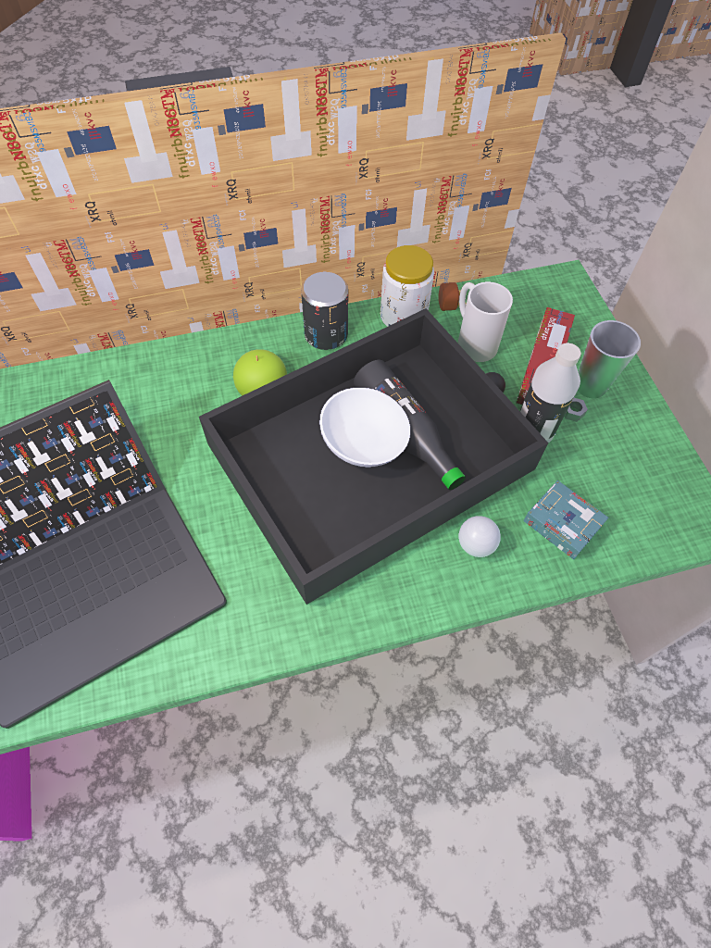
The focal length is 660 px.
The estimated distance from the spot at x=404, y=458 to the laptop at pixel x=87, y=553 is 47.1 centimeters.
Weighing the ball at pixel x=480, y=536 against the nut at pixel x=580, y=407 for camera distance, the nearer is the ball.
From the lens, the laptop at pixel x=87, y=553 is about 91.3 centimeters away.
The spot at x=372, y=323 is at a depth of 114.4 centimeters.
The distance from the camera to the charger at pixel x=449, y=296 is 112.5 centimeters.
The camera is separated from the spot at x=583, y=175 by 259.7 centimeters.
